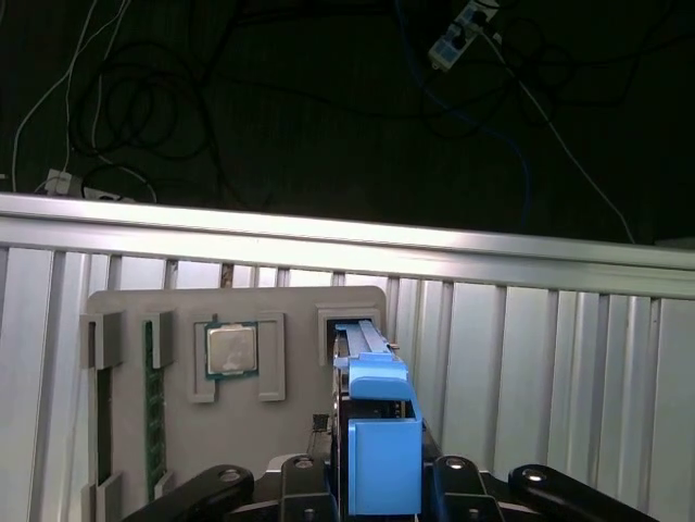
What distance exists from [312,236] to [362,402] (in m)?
0.190

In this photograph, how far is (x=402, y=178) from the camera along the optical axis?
1.162m

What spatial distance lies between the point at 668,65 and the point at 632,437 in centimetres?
129.9

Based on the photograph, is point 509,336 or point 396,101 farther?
point 396,101

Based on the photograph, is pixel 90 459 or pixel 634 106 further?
pixel 634 106

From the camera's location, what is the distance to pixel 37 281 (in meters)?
0.302

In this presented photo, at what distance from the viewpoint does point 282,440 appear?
0.299 m

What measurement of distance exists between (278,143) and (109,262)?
90.6cm

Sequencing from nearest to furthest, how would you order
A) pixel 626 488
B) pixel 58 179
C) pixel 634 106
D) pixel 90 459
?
pixel 90 459, pixel 626 488, pixel 58 179, pixel 634 106

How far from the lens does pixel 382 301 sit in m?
0.308

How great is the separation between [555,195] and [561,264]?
3.198 feet

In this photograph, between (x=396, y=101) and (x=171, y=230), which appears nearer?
(x=171, y=230)

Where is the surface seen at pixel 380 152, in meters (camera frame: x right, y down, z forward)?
(0.089, -0.307, 1.160)

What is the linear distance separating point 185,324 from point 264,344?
56 mm

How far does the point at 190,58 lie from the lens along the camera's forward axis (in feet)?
3.748

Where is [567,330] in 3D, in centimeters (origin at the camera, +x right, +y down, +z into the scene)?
(16.4, 4.7, 31.8)

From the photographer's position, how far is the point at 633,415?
319mm

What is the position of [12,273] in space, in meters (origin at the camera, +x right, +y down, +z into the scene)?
(-0.238, 0.005, 0.301)

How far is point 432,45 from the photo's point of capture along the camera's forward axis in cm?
116.3

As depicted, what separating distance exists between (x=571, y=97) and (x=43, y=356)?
132.2cm

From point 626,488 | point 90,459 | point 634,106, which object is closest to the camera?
point 90,459

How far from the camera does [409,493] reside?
11.6cm

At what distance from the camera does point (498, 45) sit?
3.830 ft
